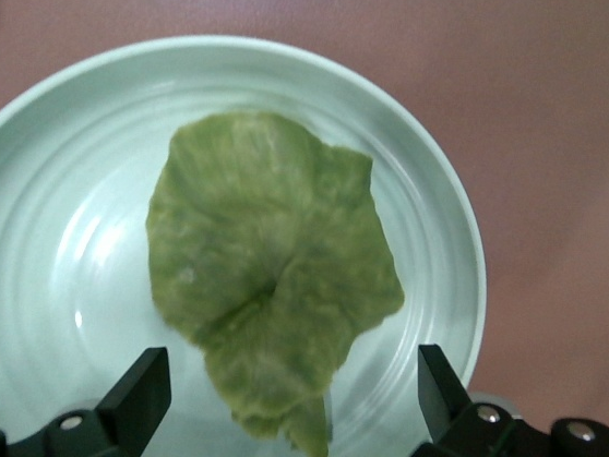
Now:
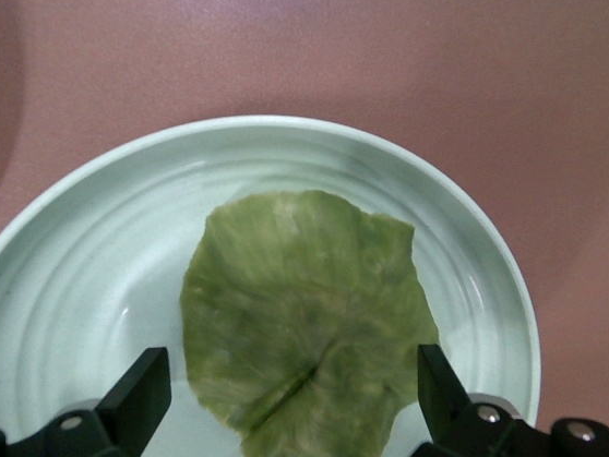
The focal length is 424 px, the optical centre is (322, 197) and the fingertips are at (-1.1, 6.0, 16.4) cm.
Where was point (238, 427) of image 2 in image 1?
[201, 343]
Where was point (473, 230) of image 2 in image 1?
[428, 165]
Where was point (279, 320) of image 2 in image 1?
[239, 239]
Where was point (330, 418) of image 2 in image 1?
[286, 332]
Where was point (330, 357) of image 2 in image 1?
[286, 274]
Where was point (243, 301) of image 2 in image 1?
[205, 222]
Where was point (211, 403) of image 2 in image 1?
[176, 321]
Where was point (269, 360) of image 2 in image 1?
[230, 278]
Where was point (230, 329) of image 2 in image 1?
[194, 250]
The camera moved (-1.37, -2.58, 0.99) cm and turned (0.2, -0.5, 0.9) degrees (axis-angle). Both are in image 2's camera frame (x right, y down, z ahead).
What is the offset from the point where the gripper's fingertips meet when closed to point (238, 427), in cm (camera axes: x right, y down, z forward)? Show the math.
Same point in image 1: (201, 343)
Lens distortion: small
Without the rotation = (201, 343) rotated by (-0.2, 0.5, -0.9) degrees = (207, 346)
Shift in y = 346 - 427 = -81 px
Pixels from centre = 346 - 197 = 149 px
Depth = (focal length * move down - pixels from centre * move ahead) / shift = (424 * (-2.58) - 149 * 0.99) / (-81) = (-1093.92 - 147.51) / (-81) = -1241.43 / (-81) = 15.3 cm
Right of the camera = (x - centre x) * depth / focal length = (238 - 322) * 15.3 / 424 = -3.0 cm
Down from the camera = (y - centre y) * depth / focal length = (427 - 197) * 15.3 / 424 = 8.3 cm
Offset = (right, down, depth) - fingertips = (-3.0, 8.3, 15.3) - (-1.1, 6.0, 16.4) = (-1.9, 2.3, -1.1) cm
Is that point where the fingertips would close? no
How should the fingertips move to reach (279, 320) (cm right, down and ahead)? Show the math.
Same point in image 1: (239, 239)
Lens distortion: small
Without the rotation = (239, 239) rotated by (-0.2, 0.5, -0.9) degrees = (243, 242)
Shift in y = 242 - 320 = -78 px
Pixels from centre = 242 - 197 = 45 px
Depth = (focal length * move down - pixels from centre * move ahead) / shift = (424 * (-2.58) - 45 * 0.99) / (-78) = (-1093.92 - 44.55) / (-78) = -1138.47 / (-78) = 14.6 cm
Right of the camera = (x - centre x) * depth / focal length = (279 - 322) * 14.6 / 424 = -1.5 cm
Down from the camera = (y - centre y) * depth / focal length = (320 - 197) * 14.6 / 424 = 4.2 cm
Offset = (right, down, depth) - fingertips = (-1.5, 4.2, 14.6) - (-1.1, 6.0, 16.4) = (-0.4, -1.8, -1.8) cm
Is that point where the fingertips would close? no
